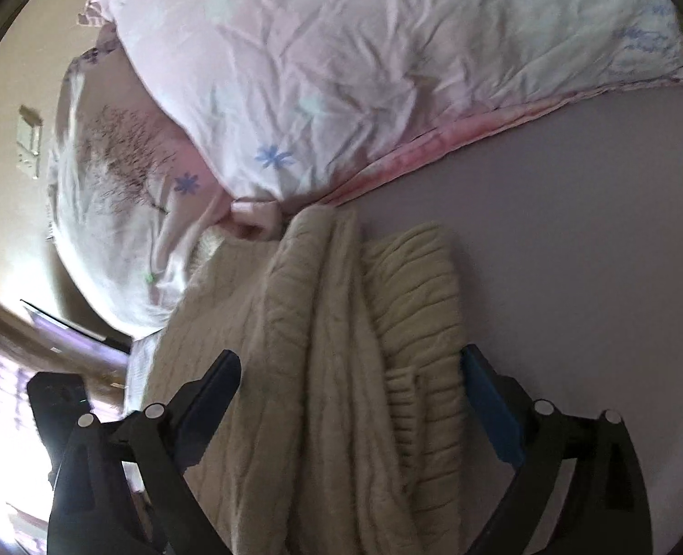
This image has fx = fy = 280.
Tell me how far into the scene the point at (325,144) sits, measured from the camera. Spell it out. Answer: sixteen centimetres
Which is farther out, the point at (170,134) or the point at (472,389)? Answer: the point at (170,134)
Distance of the ribbed hem at (423,304) from camera < 30 centimetres? Return a boolean. Answer: true
The point at (427,393) or the point at (325,112), farther from camera? Answer: the point at (325,112)
